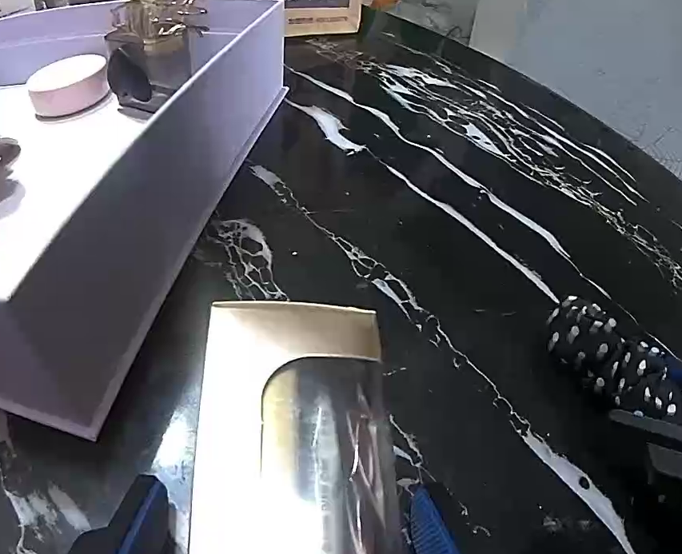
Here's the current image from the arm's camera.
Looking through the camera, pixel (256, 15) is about 239 millimeters away.
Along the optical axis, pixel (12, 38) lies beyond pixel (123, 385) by 118 millimeters.
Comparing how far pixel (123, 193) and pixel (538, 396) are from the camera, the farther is pixel (538, 396).
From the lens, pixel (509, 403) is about 146 millimeters away.
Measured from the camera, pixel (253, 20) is 241 millimeters away.
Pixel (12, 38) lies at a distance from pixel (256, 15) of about 175 millimeters.
